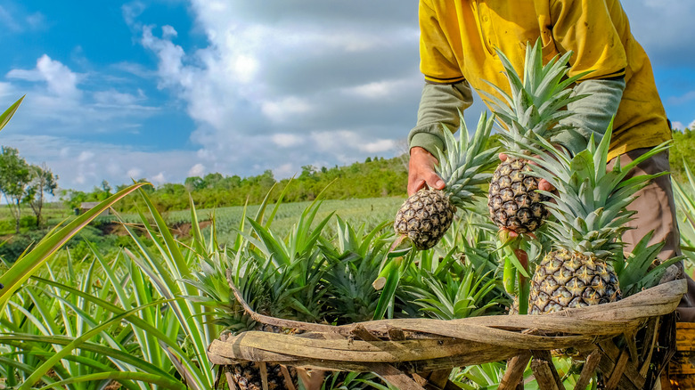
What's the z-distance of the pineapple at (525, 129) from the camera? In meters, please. 0.945
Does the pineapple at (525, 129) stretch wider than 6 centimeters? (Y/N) Y.
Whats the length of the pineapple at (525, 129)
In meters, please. 0.340
